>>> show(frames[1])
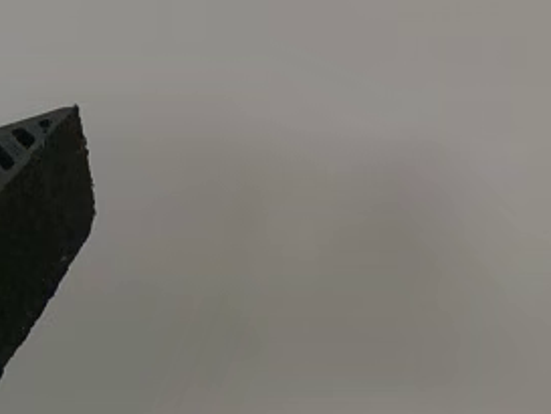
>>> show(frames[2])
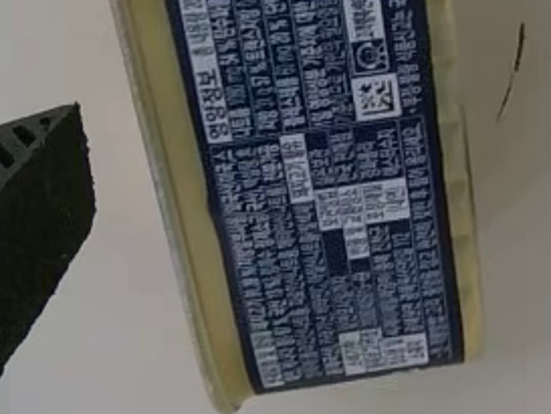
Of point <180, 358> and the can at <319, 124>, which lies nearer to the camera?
The can at <319, 124>

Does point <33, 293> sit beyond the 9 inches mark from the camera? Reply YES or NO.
NO

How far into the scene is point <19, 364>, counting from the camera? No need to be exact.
About 9 inches

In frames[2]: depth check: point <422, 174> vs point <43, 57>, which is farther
Point <43, 57>

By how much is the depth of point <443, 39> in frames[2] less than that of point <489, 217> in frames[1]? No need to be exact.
7 inches

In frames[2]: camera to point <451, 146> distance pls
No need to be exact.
About 5 inches

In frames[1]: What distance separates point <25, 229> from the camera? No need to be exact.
About 4 inches

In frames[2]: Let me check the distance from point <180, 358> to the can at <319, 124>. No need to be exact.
About 4 inches

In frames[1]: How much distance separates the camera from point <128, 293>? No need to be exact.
About 12 inches

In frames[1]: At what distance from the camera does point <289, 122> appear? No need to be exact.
About 13 inches

